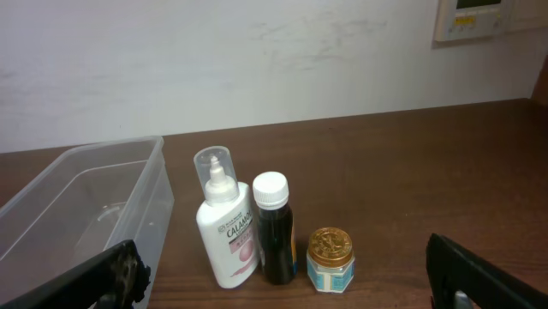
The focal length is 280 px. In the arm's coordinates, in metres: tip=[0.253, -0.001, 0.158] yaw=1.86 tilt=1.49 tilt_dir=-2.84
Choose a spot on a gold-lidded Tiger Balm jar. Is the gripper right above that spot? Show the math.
Gold-lidded Tiger Balm jar: pixel (330, 254)
Where the gripper would land: below the picture
Offset right in the picture ≈ 0.038 m
Offset up in the picture ≈ 0.100 m
Picture right, in the arm's axes = (cos(yaw), sin(yaw)) = (cos(1.86), sin(1.86)) = (-0.285, 0.958)
Picture up, in the arm's axes = (-sin(yaw), cos(yaw)) = (-0.958, -0.285)
Move = offset right × picture right + offset up × picture up = 0.038 × (-0.285, 0.958) + 0.100 × (-0.958, -0.285) = (-0.107, 0.008) m
New position = tip + move = (0.253, -0.001) + (-0.107, 0.008) = (0.146, 0.007) m
Length of the move = √((-0.107)² + 0.008²) = 0.107 m
Lined up (within 0.02 m)? 0.107 ≥ 0.02, so no
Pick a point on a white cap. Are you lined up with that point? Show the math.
White cap: pixel (271, 189)
Where the gripper would land: below the picture
Offset right in the picture ≈ -0.007 m
Offset up in the picture ≈ 0.119 m
Picture right, in the arm's axes = (cos(yaw), sin(yaw)) = (cos(1.86), sin(1.86)) = (-0.285, 0.958)
Picture up, in the arm's axes = (-sin(yaw), cos(yaw)) = (-0.958, -0.285)
Move = offset right × picture right + offset up × picture up = -0.007 × (-0.285, 0.958) + 0.119 × (-0.958, -0.285) = (-0.112, -0.041) m
New position = tip + move = (0.253, -0.001) + (-0.112, -0.041) = (0.141, -0.042) m
Length of the move = √((-0.112)² + (-0.041)²) = 0.119 m
Lined up (within 0.02 m)? 0.119 ≥ 0.02, so no
